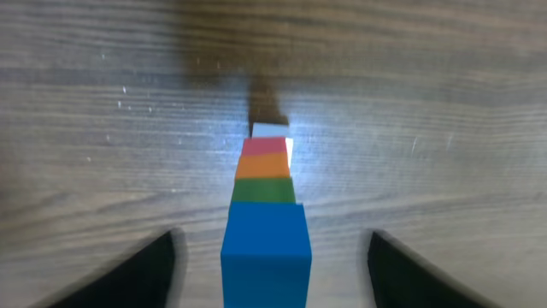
Question: What distance is the spot at (490, 255) from the camera at? Answer in centimetres. Number only.
Answer: 25.4

Question: How far does the camera sit from the spot at (215, 122)? Answer in centimetres. Number only.
Answer: 19.6

Question: So how far away from us is the spot at (523, 64) in this picture? Answer in centimetres. Number only.
Answer: 18.5

Question: I'd like to know the distance between the spot at (490, 255) and the spot at (209, 34). Answer in centimetres. Number only.
Answer: 30.2

Question: Which is closest to the camera between the spot at (203, 159) and the spot at (209, 34)?
Answer: spot at (209, 34)

Question: Is the spot at (129, 168) in excess of 10 centimetres from the lens?
Answer: yes

